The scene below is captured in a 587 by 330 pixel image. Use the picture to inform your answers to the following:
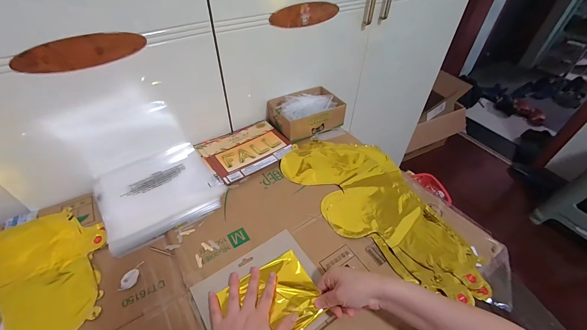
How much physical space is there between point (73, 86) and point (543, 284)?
2278 mm

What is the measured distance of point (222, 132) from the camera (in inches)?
28.12

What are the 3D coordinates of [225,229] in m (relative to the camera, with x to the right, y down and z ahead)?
(-0.135, 0.126, 0.516)

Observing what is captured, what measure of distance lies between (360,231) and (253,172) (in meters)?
0.277

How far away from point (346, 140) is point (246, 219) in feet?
1.196

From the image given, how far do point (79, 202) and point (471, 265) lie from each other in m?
0.794

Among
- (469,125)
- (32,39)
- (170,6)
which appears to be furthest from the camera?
(469,125)

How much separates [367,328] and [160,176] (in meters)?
0.502

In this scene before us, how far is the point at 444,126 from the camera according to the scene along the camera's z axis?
1.873 metres

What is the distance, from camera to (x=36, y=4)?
50.6cm

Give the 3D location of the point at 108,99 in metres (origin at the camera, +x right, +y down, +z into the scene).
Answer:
(-0.379, -0.135, 0.539)

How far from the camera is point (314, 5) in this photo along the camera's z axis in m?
0.637

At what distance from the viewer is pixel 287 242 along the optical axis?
19.52 inches

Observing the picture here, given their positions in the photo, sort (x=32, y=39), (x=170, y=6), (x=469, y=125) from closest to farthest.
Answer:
(x=32, y=39) → (x=170, y=6) → (x=469, y=125)

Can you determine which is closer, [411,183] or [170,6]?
[411,183]

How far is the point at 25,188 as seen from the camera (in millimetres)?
522

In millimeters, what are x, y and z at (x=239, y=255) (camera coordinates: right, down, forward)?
(-99, 165, 478)

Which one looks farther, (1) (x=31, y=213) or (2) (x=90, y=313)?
(1) (x=31, y=213)

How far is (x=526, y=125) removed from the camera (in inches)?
85.68

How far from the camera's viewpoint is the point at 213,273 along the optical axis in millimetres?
453

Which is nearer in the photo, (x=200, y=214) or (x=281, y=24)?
(x=200, y=214)

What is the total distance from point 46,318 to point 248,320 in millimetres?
305

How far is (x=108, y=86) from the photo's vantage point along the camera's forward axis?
1.726 feet
